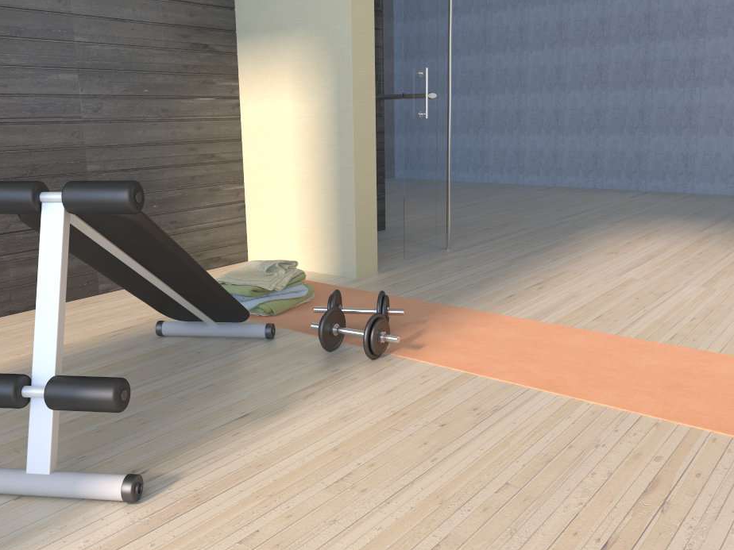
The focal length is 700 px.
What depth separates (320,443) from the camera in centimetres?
198

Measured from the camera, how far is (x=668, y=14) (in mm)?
7486

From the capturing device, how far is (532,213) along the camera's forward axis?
6.32 meters

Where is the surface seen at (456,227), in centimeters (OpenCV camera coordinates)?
(72, -38, 564)

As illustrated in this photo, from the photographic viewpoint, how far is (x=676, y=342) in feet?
9.11

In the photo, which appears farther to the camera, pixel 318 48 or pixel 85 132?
pixel 318 48

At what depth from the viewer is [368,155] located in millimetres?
3882

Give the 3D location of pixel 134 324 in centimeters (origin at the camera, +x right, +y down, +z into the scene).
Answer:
(-103, 22, 314)

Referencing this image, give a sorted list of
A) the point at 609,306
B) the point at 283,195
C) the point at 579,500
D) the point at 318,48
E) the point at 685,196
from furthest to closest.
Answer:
the point at 685,196 > the point at 283,195 > the point at 318,48 > the point at 609,306 > the point at 579,500

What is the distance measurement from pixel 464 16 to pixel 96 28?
21.0 ft

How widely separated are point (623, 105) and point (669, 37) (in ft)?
2.73

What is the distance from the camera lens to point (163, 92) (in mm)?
3814

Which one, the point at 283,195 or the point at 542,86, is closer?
the point at 283,195

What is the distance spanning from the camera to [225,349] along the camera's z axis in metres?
2.78

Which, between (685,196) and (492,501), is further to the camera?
(685,196)

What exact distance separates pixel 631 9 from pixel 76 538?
7921 millimetres

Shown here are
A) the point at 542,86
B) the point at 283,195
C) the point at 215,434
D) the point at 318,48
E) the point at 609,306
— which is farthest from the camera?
the point at 542,86

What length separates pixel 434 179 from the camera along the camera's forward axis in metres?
4.48

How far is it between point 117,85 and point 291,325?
5.29 ft

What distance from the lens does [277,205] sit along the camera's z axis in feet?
13.8

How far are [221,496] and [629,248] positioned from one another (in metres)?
3.68

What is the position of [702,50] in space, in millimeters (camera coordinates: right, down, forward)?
(3515, -2355, 7354)

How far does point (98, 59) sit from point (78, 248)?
1811 millimetres
